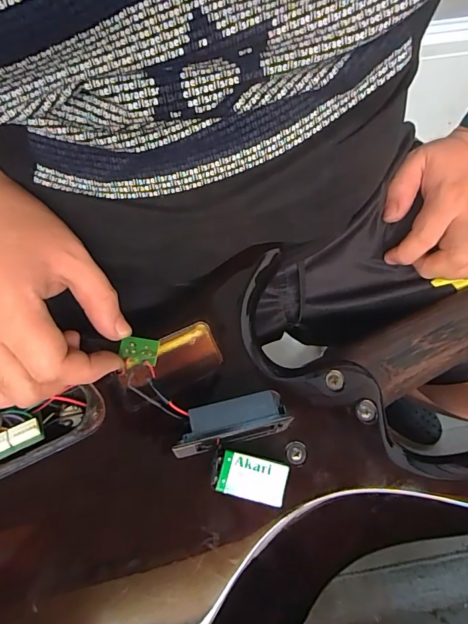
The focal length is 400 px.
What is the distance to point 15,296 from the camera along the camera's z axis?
23.3 centimetres

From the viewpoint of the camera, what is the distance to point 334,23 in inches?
8.03

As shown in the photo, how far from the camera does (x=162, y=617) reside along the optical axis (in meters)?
0.252

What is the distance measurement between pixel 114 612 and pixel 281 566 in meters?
0.110

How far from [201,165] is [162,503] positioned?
1.314 ft

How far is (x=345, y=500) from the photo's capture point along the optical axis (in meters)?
0.283

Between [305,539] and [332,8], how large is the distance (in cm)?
31.8

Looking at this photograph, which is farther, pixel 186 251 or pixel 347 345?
pixel 347 345

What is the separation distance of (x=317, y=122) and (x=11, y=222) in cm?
19.9

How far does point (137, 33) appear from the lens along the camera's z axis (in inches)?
7.88

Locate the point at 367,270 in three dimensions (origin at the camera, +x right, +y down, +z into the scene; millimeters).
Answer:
(129, -40, 390)

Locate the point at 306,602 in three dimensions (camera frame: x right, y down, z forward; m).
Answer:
(0.049, 0.199, 0.276)

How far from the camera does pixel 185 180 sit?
24.7 cm

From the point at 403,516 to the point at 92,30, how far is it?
13.68 inches

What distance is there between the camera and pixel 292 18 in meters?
0.203

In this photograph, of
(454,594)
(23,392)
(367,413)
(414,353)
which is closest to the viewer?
(23,392)

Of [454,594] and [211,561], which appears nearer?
[211,561]

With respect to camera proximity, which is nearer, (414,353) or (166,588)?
(166,588)

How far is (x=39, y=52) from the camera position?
0.190 m

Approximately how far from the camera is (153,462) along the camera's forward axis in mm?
507

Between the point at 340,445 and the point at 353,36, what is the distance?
9.94 inches

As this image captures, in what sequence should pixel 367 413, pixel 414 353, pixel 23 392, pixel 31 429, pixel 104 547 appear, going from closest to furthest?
pixel 23 392
pixel 31 429
pixel 367 413
pixel 414 353
pixel 104 547

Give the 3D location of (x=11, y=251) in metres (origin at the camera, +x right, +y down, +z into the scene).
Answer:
(-0.133, -0.036, 0.241)
